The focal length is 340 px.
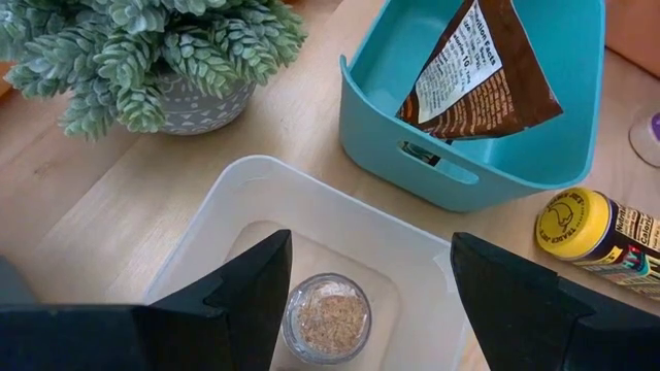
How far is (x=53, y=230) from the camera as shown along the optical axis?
0.613ft

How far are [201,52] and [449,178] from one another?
14.4 centimetres

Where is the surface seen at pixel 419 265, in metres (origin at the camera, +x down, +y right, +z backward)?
(0.042, 0.048, -0.186)

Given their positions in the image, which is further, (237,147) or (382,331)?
(237,147)

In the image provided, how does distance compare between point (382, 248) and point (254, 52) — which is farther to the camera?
point (382, 248)

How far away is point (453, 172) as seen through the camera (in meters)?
0.194

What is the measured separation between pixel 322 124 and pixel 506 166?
14.0 cm

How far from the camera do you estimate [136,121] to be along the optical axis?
14.1 cm

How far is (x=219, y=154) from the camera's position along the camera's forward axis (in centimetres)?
22.5

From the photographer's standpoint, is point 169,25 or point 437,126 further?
point 437,126

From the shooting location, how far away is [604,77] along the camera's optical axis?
0.343 metres

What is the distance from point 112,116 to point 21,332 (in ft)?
0.477

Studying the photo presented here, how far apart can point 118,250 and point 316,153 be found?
136 millimetres

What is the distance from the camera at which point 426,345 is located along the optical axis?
0.165 m

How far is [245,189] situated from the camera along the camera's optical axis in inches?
6.44

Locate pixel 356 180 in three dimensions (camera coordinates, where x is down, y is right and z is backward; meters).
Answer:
(-0.006, 0.016, -0.238)

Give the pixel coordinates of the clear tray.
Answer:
[258, 196]

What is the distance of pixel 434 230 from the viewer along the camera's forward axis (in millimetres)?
234
